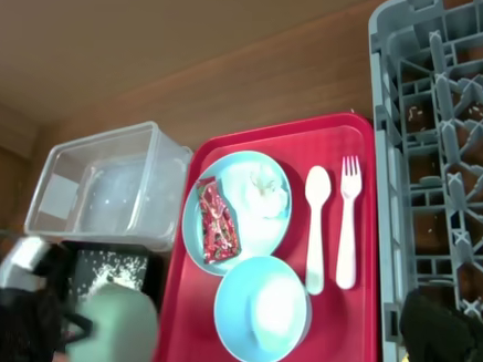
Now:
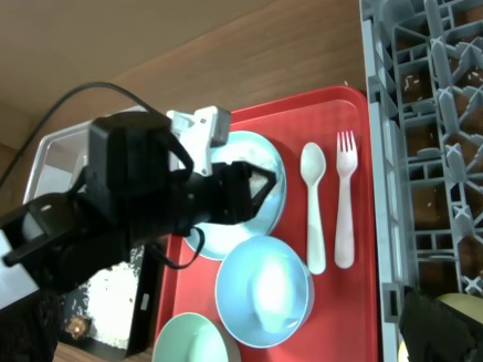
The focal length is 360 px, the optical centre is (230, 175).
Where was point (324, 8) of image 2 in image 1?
[333, 39]
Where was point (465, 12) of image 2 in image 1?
[467, 51]
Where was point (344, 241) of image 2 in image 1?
[346, 263]
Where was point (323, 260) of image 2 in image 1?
[323, 280]
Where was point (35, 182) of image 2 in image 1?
[43, 190]
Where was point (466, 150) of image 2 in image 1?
[467, 179]
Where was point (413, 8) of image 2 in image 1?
[419, 44]
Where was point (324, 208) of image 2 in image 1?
[327, 230]
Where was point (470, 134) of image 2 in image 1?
[470, 165]
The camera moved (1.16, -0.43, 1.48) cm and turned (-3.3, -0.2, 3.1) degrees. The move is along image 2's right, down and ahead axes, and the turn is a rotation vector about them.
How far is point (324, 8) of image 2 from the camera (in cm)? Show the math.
In image 1: (333, 39)
Lens distortion: small
Corrected for the turn = (333, 39) rotated by (3.3, 0.2, -3.1) degrees = (329, 9)
Parallax in x = 329 - 324 = 5 px, too small to triangulate
Depth ≈ 52.4 cm
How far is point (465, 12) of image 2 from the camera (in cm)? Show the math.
In image 1: (467, 51)
Lens distortion: small
Corrected for the turn = (467, 51) rotated by (3.3, 0.2, -3.1) degrees = (466, 14)
Parallax in y = 14 - 12 = 2 px, too small to triangulate
Depth ≈ 39.1 cm
